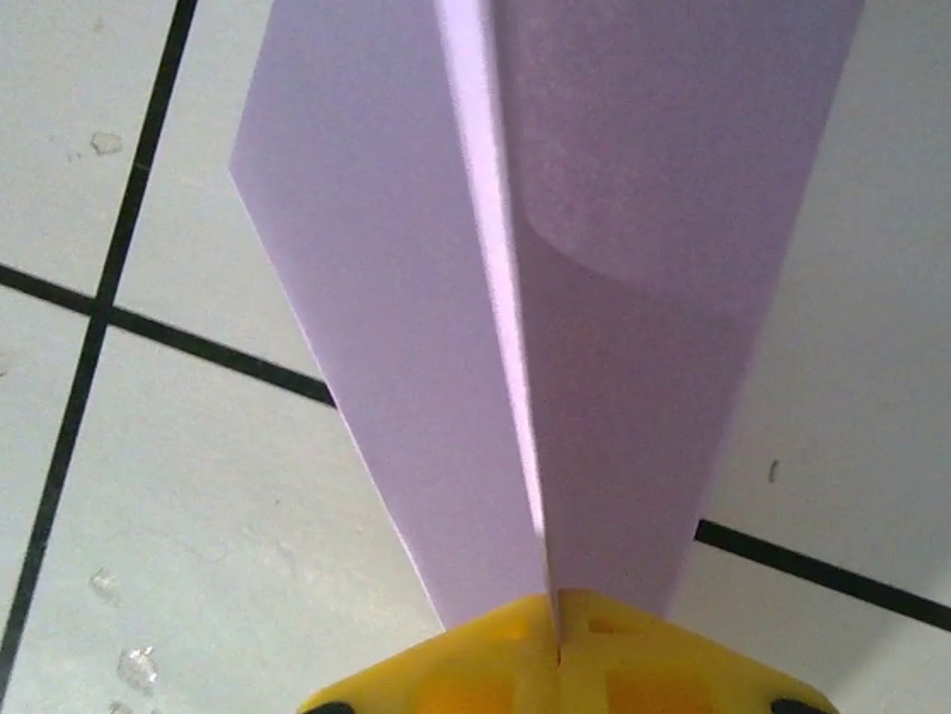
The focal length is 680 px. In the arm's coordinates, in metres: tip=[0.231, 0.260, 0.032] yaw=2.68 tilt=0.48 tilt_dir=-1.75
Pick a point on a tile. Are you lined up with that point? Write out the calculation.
Tile: pixel (222, 495)
Spot straight below the gripper: (572, 588)
Error right in the picture ≈ -0.066 m
Error up in the picture ≈ 0.015 m
Picture right, in the arm's axes = (cos(yaw), sin(yaw)) = (cos(2.68), sin(2.68)) = (-0.895, 0.445)
Picture up, in the arm's axes = (-sin(yaw), cos(yaw)) = (-0.445, -0.895)
Move = error right · picture right + error up · picture up = -0.066 · (-0.895, 0.445) + 0.015 · (-0.445, -0.895) = (0.052, -0.043) m
Goal = tip + move = (0.231, 0.260) + (0.052, -0.043) = (0.283, 0.217) m
Distance to move = √(0.052² + (-0.043)²) = 0.067 m
Lined up (within 0.02 m)? 0.067 ≥ 0.02, so no
